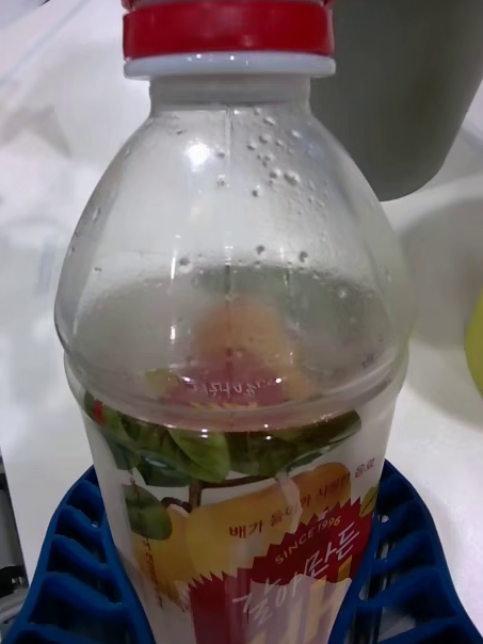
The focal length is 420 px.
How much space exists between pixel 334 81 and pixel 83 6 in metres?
0.62

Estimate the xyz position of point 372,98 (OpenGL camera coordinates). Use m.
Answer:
(0.096, 0.164, -0.304)

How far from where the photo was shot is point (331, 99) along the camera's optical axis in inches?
12.51

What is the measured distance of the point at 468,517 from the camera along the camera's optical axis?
0.32 meters

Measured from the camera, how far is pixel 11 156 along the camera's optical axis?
570 millimetres

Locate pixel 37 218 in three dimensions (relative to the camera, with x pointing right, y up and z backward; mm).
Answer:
(-254, 130, -516)

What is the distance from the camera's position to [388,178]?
392 mm

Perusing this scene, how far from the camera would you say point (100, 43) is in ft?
2.11

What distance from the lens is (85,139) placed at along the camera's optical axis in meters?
0.56

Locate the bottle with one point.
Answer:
(237,327)

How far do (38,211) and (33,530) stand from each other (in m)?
0.36

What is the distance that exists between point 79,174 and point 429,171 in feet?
1.36

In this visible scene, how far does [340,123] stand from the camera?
0.34m

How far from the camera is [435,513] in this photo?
322 millimetres

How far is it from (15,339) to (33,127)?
0.33 m

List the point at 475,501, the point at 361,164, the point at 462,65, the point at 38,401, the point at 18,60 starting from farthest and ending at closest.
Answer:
the point at 18,60 > the point at 38,401 > the point at 361,164 > the point at 475,501 > the point at 462,65

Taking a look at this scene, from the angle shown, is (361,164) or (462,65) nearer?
(462,65)

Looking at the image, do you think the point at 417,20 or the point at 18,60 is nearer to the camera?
the point at 417,20
